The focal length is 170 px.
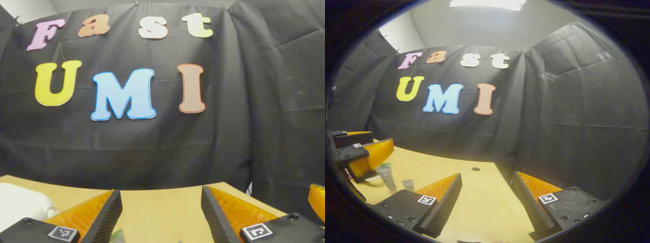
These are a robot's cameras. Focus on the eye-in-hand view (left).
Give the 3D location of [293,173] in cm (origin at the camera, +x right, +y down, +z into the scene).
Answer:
(71.9, 33.6, 70.0)

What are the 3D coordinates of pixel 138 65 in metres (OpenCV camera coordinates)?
(-0.149, -0.401, 1.022)

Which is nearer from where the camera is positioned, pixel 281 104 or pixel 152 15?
pixel 281 104

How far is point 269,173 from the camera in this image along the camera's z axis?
0.78 meters

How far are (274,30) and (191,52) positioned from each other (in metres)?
0.59

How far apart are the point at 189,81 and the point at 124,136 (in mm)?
532

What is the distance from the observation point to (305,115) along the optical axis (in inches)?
27.26

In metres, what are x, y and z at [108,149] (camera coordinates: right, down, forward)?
(-0.316, 0.188, 0.961)

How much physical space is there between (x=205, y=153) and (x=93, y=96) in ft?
2.56

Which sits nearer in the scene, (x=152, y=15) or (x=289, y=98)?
(x=289, y=98)

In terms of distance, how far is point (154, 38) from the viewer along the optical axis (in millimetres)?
1031

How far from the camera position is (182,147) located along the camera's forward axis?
979 millimetres

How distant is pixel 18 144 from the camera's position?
902 mm

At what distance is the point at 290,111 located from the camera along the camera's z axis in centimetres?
72.8

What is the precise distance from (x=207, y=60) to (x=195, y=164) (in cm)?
73.0

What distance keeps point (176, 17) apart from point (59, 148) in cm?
129.2

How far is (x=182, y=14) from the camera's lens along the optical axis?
1006mm

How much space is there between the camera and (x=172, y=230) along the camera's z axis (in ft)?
1.32

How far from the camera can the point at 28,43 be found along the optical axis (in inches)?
38.03

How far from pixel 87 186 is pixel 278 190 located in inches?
44.58
